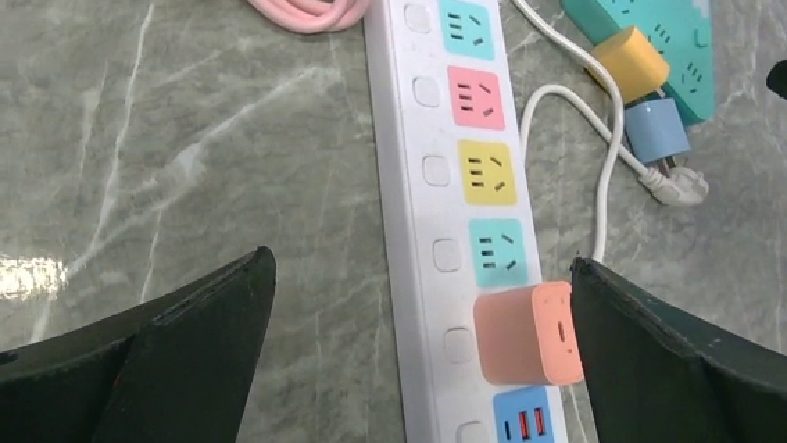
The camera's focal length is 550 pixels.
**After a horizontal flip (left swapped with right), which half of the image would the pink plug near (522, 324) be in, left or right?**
left

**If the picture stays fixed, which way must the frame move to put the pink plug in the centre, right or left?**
right

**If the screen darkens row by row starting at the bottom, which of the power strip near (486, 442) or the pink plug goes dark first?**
the power strip

